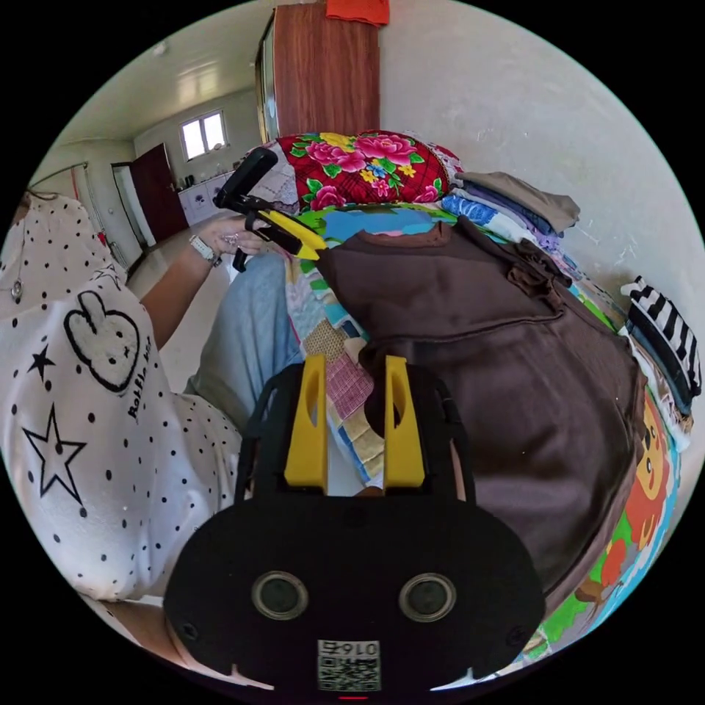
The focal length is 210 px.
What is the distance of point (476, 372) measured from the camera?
0.216 metres

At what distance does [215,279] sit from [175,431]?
73.47 inches

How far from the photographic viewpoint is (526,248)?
449mm

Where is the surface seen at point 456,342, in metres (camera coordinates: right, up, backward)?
(0.127, 0.021, -0.245)

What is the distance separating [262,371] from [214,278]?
1.705 metres

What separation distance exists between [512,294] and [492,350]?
17.8 cm

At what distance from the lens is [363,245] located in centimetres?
40.8

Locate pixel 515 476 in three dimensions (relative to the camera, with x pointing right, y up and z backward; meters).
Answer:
(0.150, -0.110, -0.141)

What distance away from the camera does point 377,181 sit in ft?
2.040

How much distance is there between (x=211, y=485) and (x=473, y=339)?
1.301ft

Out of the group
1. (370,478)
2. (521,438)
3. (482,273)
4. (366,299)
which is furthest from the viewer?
(482,273)

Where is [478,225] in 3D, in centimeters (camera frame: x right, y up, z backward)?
(45.0, 49.2, -59.0)

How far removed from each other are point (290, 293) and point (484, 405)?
403mm

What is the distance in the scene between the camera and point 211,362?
384mm

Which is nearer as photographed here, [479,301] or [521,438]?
[521,438]

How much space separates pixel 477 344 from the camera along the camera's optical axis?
242 millimetres

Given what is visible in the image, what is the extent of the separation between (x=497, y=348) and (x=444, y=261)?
230 millimetres

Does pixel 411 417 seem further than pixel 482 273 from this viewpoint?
No

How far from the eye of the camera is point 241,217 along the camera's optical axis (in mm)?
260

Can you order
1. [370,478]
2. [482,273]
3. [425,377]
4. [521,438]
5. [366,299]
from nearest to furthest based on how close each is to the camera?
[425,377] → [521,438] → [370,478] → [366,299] → [482,273]

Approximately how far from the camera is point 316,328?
13.22 inches

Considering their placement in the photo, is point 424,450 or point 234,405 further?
point 234,405

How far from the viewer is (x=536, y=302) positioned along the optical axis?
30.3 centimetres
